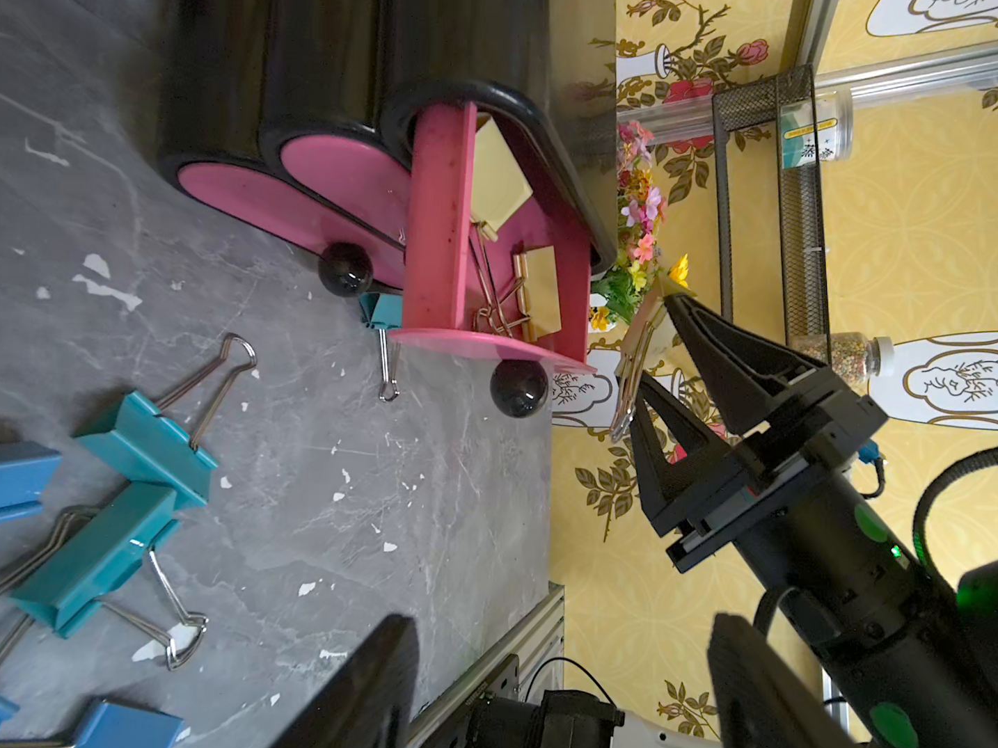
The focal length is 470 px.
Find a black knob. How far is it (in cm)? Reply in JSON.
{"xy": [346, 263], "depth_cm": 26.8}
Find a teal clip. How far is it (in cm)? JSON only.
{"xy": [152, 451], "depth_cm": 19.3}
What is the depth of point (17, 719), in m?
0.166
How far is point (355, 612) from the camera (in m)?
0.326
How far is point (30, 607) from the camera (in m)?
0.162
